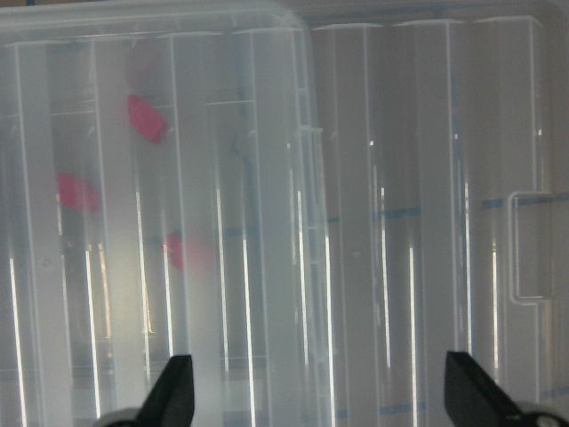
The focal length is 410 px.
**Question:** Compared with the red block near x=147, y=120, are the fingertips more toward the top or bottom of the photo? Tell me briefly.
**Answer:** The fingertips are closer to the bottom edge than the red block near x=147, y=120.

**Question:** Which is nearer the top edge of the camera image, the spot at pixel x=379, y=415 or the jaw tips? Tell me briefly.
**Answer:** The jaw tips are closer to the top edge than the spot at pixel x=379, y=415.

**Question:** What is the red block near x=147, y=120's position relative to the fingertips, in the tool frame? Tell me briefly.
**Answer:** The move is 0.118 meters left, 0.114 meters up and 0.163 meters forward.

